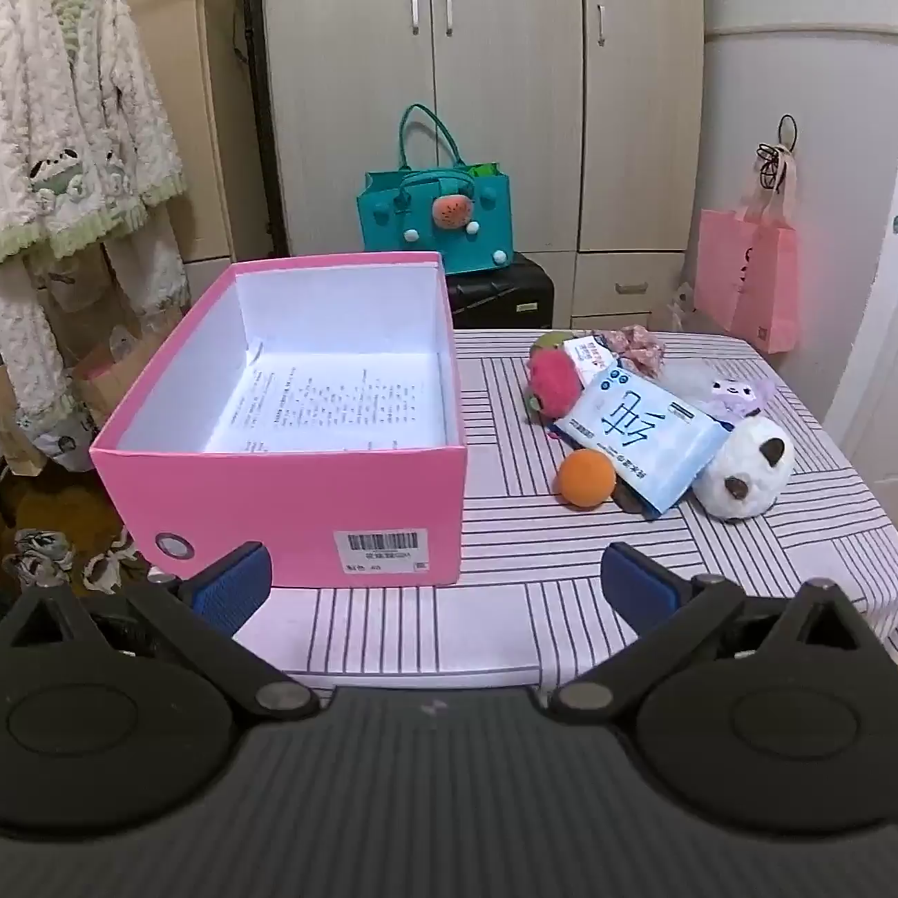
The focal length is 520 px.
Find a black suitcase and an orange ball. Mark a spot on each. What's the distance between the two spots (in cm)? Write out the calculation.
Black suitcase: pixel (508, 298), depth ≈ 99.7 cm
Orange ball: pixel (584, 478), depth ≈ 32.9 cm
Gap across the image ≈ 29.6 cm
Depth gap = 99.7 − 32.9 = 66.8 cm
Distance = √(gap across the image² + depth gap²) = √(29.6² + 66.8²) = 73.1 cm
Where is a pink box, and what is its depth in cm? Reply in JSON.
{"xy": [296, 413], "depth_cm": 43.1}
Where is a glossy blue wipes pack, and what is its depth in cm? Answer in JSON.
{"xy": [657, 441], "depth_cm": 33.7}
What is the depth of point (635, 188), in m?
1.098
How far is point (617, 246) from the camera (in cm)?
118.9
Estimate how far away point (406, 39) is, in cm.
83.3
